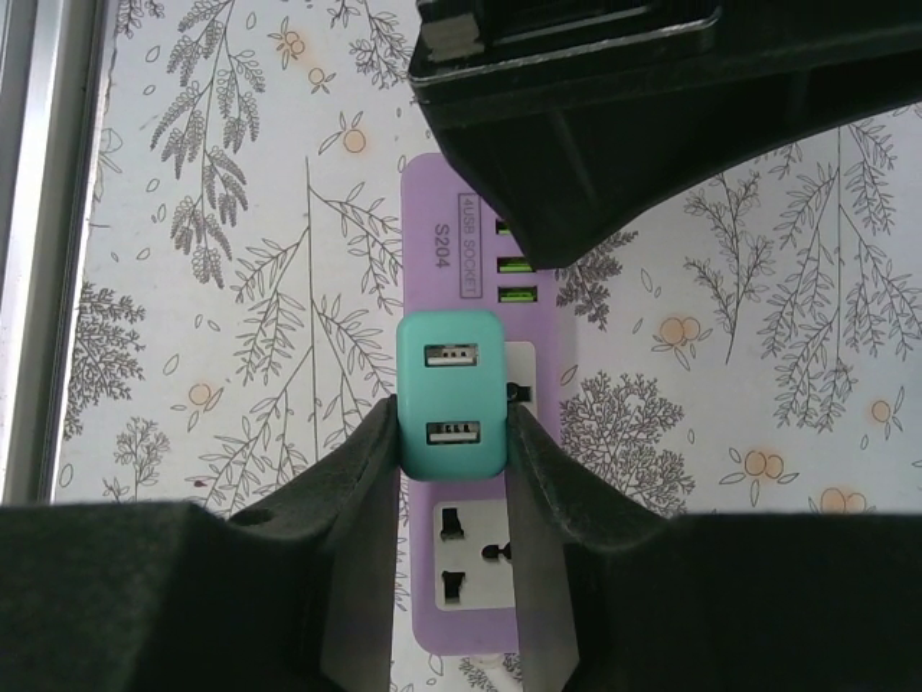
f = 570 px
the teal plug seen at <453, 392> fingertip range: 2 cm
